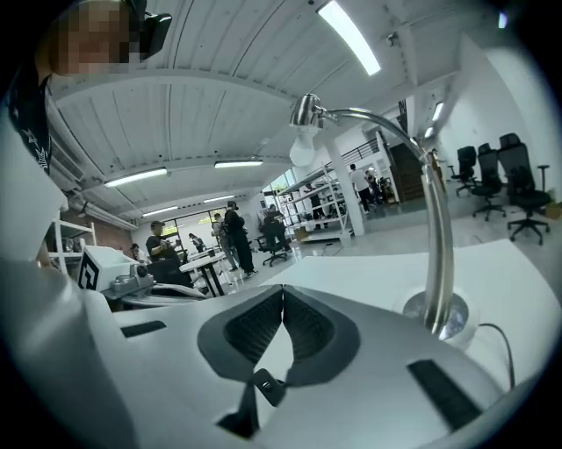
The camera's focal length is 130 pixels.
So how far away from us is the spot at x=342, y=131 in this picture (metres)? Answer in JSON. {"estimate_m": 2.689}
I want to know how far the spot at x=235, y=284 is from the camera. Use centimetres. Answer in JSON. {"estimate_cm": 243.0}
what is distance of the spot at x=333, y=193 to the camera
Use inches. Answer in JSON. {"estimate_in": 114.1}
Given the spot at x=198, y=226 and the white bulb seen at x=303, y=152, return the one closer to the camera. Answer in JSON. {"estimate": "white bulb seen at x=303, y=152"}
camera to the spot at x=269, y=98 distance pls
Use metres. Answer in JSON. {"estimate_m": 1.532}
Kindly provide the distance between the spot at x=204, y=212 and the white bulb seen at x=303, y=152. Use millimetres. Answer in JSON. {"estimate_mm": 4944}
